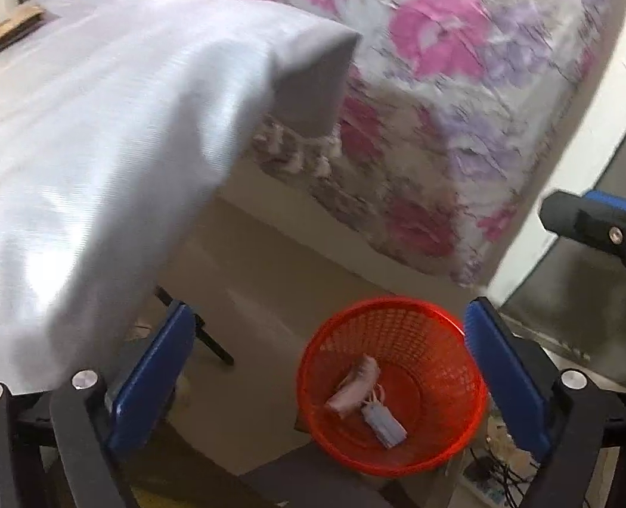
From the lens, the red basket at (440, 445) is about 37.0cm away.
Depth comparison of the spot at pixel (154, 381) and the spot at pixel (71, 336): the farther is the spot at pixel (71, 336).
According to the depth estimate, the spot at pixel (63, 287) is 12.0cm from the camera.
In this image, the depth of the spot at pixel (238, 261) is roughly 96.9cm.
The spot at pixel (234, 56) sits 16.4cm from the camera.
